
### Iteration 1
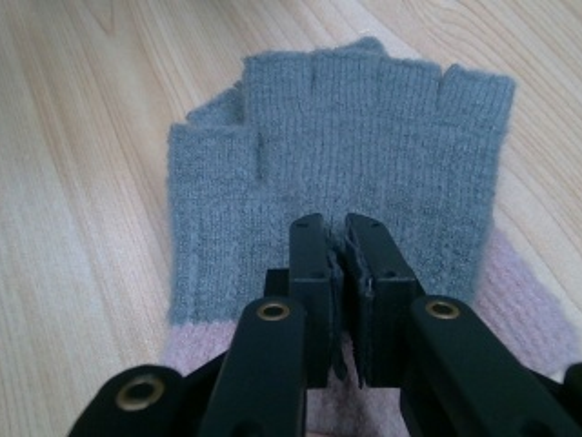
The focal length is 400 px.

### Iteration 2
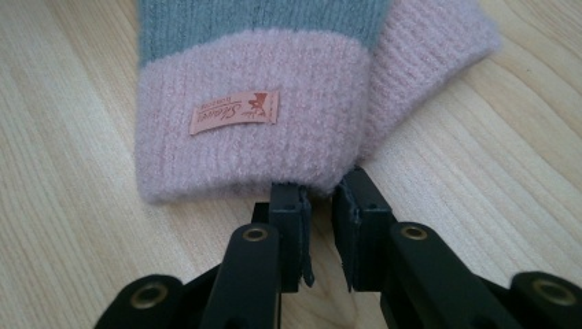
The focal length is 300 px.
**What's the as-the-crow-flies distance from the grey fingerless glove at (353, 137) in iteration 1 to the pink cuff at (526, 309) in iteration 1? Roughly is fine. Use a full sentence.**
In the real scene, the grey fingerless glove at (353, 137) in iteration 1 and the pink cuff at (526, 309) in iteration 1 are separated by 8 cm, point to point.

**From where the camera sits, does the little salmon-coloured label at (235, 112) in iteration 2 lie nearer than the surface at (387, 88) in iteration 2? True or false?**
true

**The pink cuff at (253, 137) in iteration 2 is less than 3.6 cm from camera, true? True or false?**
false

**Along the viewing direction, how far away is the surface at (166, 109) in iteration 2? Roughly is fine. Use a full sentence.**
The depth of the surface at (166, 109) in iteration 2 is 9 cm.

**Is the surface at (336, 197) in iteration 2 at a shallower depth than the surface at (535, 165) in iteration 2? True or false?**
true

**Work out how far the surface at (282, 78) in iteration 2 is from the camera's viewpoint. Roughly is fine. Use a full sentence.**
Measured from the camera, the surface at (282, 78) in iteration 2 is 10 cm away.

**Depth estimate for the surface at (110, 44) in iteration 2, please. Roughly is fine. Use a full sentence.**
In camera coordinates, the surface at (110, 44) in iteration 2 has a depth of 13 cm.

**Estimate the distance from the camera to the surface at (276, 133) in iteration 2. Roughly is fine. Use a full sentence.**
Relative to the camera, the surface at (276, 133) in iteration 2 sits at a depth of 8 cm.

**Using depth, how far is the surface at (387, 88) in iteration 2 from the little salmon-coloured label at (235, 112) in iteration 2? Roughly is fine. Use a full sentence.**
The distance of the surface at (387, 88) in iteration 2 from the little salmon-coloured label at (235, 112) in iteration 2 is about 6 cm.

